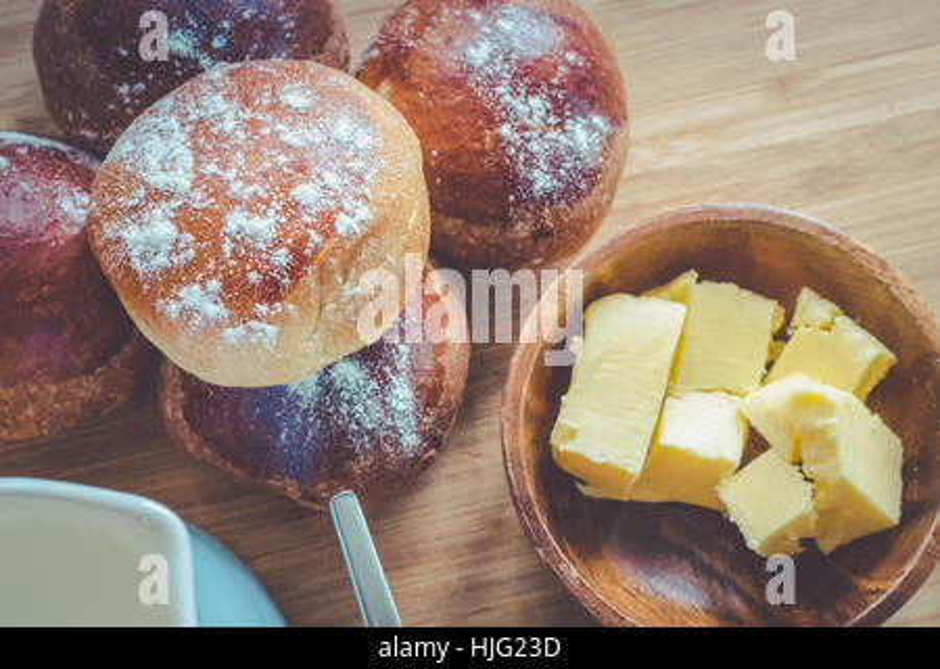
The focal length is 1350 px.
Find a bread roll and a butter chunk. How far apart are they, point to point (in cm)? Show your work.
Bread roll: pixel (260, 220), depth: about 34.3 cm
Butter chunk: pixel (617, 389), depth: about 37.2 cm
Difference across the image: about 10.4 cm
Depth difference = 37.2 - 34.3 = 2.9 cm
Total distance = sqrt(difference across the image^2 + depth difference^2) = sqrt(10.4^2 + 2.9^2) = 10.8 cm
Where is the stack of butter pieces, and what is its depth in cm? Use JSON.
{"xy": [707, 408], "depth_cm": 37.6}
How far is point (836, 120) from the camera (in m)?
0.43
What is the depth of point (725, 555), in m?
0.39
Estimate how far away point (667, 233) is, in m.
0.38
